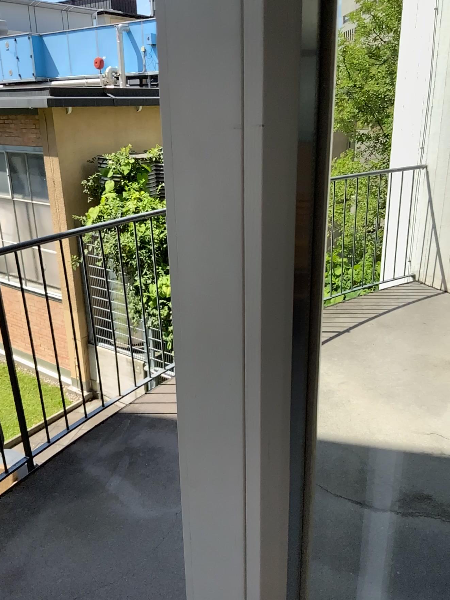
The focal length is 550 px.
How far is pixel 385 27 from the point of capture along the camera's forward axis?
44.0 inches

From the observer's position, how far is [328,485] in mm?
1552

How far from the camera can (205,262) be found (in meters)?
0.37

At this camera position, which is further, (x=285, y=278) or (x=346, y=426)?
(x=346, y=426)

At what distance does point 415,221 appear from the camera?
1.13 meters

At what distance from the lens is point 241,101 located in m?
0.31

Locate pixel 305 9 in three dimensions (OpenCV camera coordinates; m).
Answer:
(0.04, -0.15, 0.28)

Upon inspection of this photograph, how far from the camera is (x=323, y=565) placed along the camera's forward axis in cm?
165

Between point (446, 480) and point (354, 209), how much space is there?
1.60 meters

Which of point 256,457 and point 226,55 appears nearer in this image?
point 226,55

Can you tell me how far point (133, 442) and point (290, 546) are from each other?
7.70ft

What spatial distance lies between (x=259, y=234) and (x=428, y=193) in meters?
0.88

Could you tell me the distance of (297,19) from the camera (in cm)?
29

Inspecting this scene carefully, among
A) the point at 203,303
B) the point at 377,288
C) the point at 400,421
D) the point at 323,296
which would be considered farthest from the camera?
the point at 323,296

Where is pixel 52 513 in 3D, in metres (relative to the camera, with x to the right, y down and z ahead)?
(-0.70, 0.86, 2.21)

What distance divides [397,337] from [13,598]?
1.56 m

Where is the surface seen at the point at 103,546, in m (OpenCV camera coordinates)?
(-0.45, 0.92, 2.04)

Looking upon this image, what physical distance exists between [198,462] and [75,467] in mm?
2259

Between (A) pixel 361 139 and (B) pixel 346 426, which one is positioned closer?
(A) pixel 361 139

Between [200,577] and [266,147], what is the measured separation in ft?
1.22

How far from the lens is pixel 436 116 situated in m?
1.06

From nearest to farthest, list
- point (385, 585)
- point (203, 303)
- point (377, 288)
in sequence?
point (203, 303) → point (377, 288) → point (385, 585)

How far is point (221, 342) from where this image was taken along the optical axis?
1.24 ft
